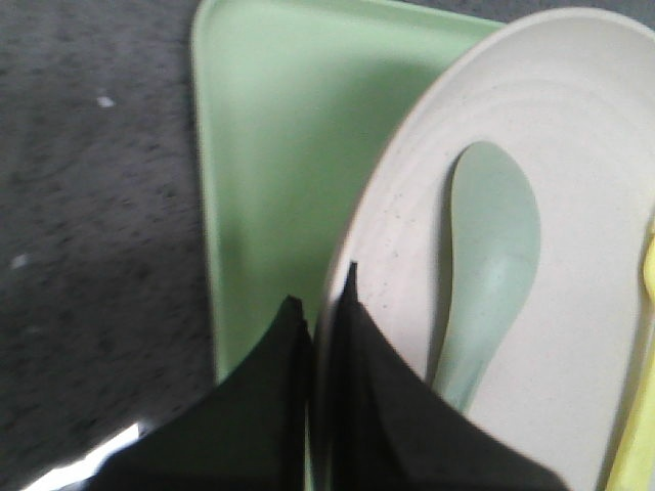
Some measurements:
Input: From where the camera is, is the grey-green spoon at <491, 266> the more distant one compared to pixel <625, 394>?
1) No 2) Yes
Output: 1) No
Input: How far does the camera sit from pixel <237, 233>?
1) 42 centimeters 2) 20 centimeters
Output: 2) 20 centimeters
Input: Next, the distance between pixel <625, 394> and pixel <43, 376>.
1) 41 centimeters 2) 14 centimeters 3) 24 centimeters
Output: 3) 24 centimeters
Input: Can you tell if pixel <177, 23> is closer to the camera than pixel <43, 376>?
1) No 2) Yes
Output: 1) No
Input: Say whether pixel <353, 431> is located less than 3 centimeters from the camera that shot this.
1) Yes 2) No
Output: 2) No
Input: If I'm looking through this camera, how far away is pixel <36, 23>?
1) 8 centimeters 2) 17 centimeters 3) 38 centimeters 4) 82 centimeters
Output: 2) 17 centimeters
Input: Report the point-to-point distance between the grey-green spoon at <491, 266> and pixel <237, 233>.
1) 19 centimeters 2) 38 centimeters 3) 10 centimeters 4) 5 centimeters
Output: 3) 10 centimeters
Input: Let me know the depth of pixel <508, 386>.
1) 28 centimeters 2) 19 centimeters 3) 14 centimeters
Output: 2) 19 centimeters
